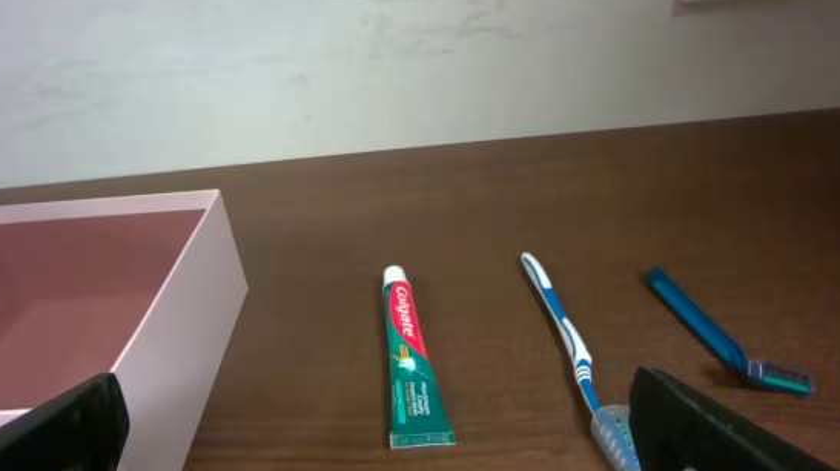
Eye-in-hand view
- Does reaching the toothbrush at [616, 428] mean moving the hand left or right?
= right
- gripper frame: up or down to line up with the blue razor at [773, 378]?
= down
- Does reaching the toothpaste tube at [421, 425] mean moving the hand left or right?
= right
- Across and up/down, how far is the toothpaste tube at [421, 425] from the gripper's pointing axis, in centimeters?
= right 3.0, down 14.3
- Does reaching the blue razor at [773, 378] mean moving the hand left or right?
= right
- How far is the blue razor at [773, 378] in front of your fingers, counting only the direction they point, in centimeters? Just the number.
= 13.9
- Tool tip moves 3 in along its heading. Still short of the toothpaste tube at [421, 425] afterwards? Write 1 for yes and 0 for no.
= 1
